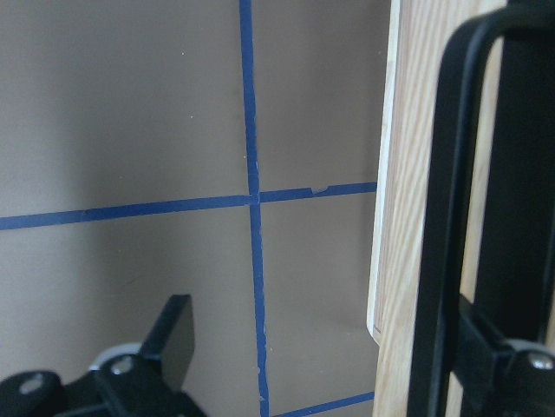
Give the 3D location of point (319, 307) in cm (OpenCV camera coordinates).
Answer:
(3.5, 10.1, 40.9)

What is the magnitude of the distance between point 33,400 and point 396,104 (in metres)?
0.335

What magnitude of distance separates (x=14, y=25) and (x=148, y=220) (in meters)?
0.169

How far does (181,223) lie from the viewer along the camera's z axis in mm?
351

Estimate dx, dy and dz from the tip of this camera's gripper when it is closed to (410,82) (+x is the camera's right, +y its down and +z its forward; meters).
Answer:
(0.050, -0.099, 0.038)

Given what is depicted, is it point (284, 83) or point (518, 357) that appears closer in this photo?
point (518, 357)

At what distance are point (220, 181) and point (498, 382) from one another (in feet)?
0.920

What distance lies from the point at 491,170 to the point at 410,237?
0.068m

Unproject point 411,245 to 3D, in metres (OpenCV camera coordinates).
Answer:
(0.061, 0.018, 0.194)

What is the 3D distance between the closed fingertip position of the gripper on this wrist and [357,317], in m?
0.284

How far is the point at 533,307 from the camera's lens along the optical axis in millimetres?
131

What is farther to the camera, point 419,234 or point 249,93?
point 249,93

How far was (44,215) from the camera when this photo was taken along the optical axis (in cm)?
31.9

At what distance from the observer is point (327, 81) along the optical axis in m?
0.356

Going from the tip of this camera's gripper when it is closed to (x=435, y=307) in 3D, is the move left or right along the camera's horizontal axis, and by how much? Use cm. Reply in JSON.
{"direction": "right", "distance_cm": 3.5}

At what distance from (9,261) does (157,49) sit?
0.667 ft

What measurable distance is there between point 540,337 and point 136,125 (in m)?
0.297

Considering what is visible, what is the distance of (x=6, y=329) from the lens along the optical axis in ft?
1.087

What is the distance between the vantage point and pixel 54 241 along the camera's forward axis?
32.6cm

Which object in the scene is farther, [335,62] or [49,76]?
[335,62]

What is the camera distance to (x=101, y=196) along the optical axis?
0.327m

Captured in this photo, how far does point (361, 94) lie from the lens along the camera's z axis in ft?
1.206

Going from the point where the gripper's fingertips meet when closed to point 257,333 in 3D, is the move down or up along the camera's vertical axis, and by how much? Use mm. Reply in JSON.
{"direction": "down", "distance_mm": 84}

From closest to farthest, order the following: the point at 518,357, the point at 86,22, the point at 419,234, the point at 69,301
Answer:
the point at 518,357
the point at 419,234
the point at 86,22
the point at 69,301

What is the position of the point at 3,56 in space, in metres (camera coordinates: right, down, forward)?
(-0.200, -0.107, 0.287)

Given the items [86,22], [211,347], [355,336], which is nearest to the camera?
[86,22]

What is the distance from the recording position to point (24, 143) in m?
0.304
